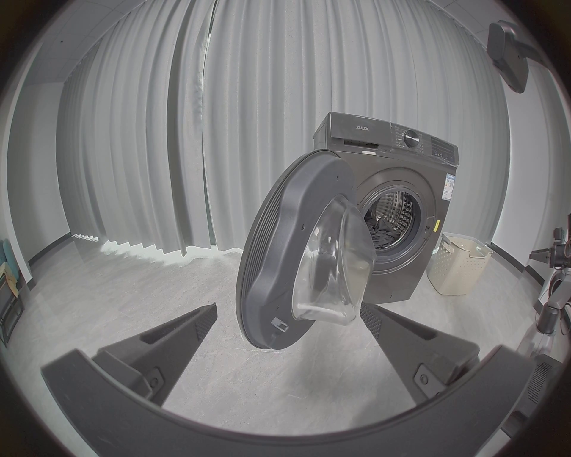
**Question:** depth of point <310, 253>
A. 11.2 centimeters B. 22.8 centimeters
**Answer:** B. 22.8 centimeters

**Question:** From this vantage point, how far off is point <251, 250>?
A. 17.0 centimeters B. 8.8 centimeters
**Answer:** A. 17.0 centimeters

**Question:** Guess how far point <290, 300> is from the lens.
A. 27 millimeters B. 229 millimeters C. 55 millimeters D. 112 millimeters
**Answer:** B. 229 millimeters

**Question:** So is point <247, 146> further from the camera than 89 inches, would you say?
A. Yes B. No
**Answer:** B. No

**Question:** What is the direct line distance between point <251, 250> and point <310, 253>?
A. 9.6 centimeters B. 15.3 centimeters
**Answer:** A. 9.6 centimeters

